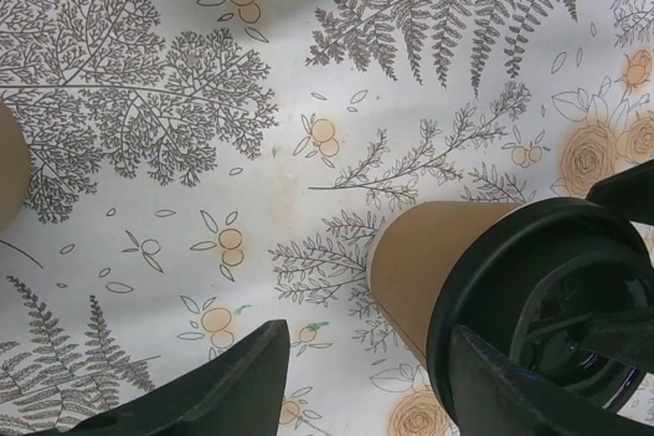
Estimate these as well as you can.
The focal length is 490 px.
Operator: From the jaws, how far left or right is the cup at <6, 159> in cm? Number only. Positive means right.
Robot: -10.8
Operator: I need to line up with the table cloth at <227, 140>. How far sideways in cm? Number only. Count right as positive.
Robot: -5.7
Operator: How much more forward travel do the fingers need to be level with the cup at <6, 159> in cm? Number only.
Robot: 3.7
